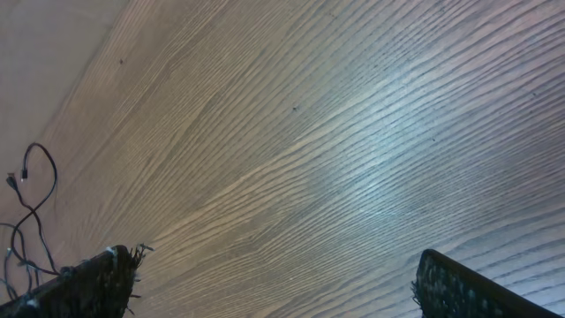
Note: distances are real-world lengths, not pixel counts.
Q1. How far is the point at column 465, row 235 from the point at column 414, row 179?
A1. About 6.5 cm, straight-line.

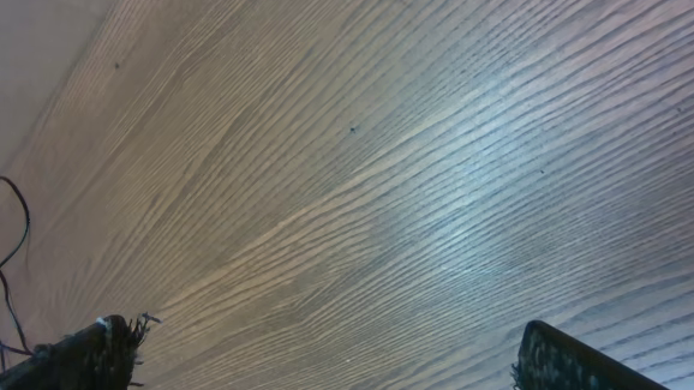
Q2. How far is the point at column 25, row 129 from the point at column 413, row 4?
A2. About 65.3 cm, straight-line.

